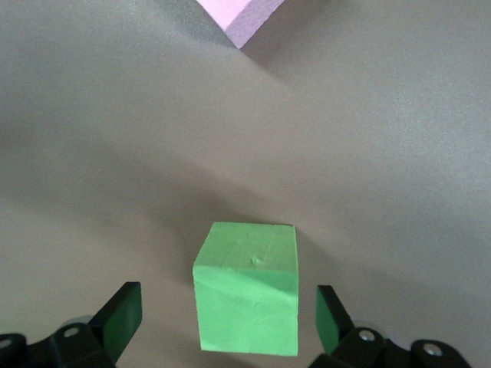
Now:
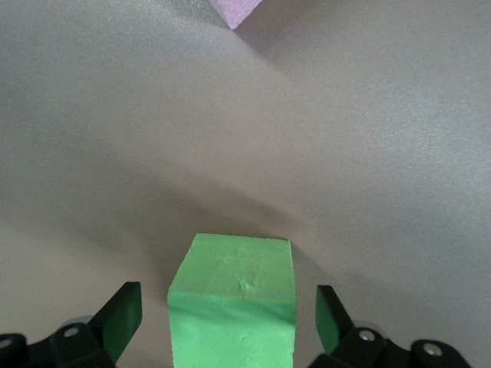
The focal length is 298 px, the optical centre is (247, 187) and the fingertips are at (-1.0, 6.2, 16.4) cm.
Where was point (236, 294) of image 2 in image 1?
[249, 267]
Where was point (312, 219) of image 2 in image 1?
[313, 207]
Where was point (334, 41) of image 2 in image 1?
[325, 54]
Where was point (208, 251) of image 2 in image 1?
[224, 235]
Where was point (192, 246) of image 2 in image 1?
[211, 231]
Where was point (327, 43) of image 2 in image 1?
[319, 56]
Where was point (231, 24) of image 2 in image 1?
[237, 45]
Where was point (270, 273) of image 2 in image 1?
[277, 251]
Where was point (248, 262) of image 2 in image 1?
[258, 243]
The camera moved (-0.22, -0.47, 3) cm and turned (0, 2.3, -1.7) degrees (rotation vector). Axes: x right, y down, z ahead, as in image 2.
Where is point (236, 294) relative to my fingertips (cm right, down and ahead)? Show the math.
Same point in image 1: (249, 267)
Lens distortion: small
Corrected for the turn = (249, 267) rotated by (0, -2.3, 1.7) degrees = (235, 267)
Disparity in y = 267 − 294 = -27 px
Pixels from centre = 267 − 187 = 80 px
Depth = (focal length × move down − pixels from centre × move ahead) ÷ disparity = (298 × (-0.47) − 80 × 3) ÷ (-27) = (-140.06 − 240) ÷ (-27) = -380.06 ÷ (-27) = 14.1 cm
Right of the camera = (x − centre x) × depth ÷ focal length = (236 − 247) × 14.1 ÷ 298 = -0.5 cm
Down from the camera = (y − centre y) × depth ÷ focal length = (294 − 187) × 14.1 ÷ 298 = 5.1 cm
Offset = (right, down, depth) − fingertips = (-0.5, 5.1, 14.1) − (-1.0, 6.2, 16.4) = (0.5, -1.1, -2.3) cm
Between the fingers? maybe
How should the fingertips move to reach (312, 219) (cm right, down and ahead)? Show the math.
Same point in image 1: (313, 207)
Lens distortion: small
Corrected for the turn = (313, 207) rotated by (0, -2.3, 1.7) degrees = (300, 209)
Disparity in x = 300 − 312 = -12 px
Pixels from centre = 300 − 247 = 53 px
Depth = (focal length × move right − pixels from centre × move ahead) ÷ disparity = (298 × (-0.22) − 53 × 3) ÷ (-12) = (-65.56 − 159) ÷ (-12) = -224.56 ÷ (-12) = 18.7 cm
Right of the camera = (x − centre x) × depth ÷ focal length = (312 − 247) × 18.7 ÷ 298 = 4.1 cm
Down from the camera = (y − centre y) × depth ÷ focal length = (219 − 187) × 18.7 ÷ 298 = 2.0 cm
Offset = (right, down, depth) − fingertips = (4.1, 2.0, 18.7) − (-1.0, 6.2, 16.4) = (5.1, -4.2, 2.3) cm
Between the fingers? no
